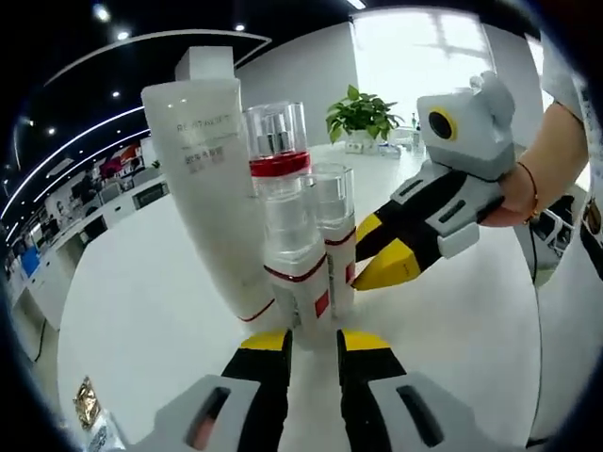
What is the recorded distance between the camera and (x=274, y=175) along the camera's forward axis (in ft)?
0.392

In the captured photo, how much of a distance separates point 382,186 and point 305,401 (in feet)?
1.455

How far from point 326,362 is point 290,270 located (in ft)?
0.284

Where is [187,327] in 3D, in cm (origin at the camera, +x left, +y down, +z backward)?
(12.3, 9.1, -15.7)

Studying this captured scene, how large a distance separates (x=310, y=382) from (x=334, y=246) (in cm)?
9.9

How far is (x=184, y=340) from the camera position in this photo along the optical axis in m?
0.142

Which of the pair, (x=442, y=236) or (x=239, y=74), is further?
(x=239, y=74)

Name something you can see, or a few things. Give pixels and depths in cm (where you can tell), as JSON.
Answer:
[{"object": "tall white tube", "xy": [212, 198], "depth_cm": 8.8}, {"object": "red-banded bottle", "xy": [278, 151], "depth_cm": 12.0}, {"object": "potted plant", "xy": [363, 113], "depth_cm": 83.6}, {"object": "printed packet", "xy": [85, 405]}, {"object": "white table", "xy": [141, 311]}]

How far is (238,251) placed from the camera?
0.105 meters

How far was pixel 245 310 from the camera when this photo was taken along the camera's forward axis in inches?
4.94

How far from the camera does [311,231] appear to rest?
0.318 ft

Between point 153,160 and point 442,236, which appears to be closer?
point 442,236

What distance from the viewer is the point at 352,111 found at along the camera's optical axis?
33.37 inches

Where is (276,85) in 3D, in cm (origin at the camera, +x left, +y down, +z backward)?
(49.2, -221.3, -223.5)

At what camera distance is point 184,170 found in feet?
0.244

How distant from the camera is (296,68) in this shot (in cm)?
194.7

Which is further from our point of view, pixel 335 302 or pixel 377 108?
pixel 377 108

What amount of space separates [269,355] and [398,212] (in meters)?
0.136
